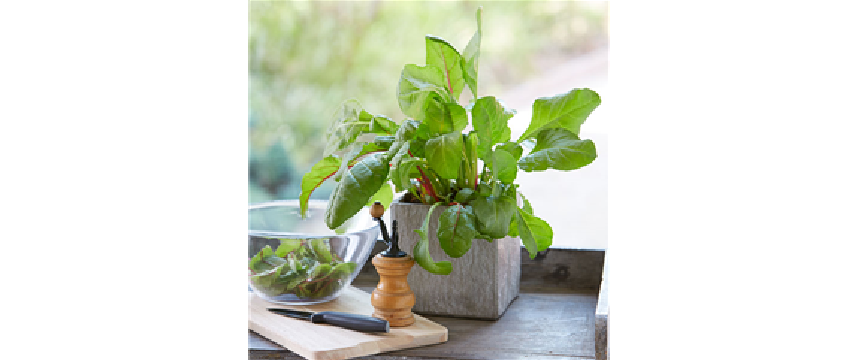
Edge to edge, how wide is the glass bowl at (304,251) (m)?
0.186 m

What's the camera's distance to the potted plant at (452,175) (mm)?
1136 mm

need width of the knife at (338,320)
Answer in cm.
1.7 cm

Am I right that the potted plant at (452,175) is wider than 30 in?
no

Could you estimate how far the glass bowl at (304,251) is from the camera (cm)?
123.8 cm

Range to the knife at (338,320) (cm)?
114.9 cm

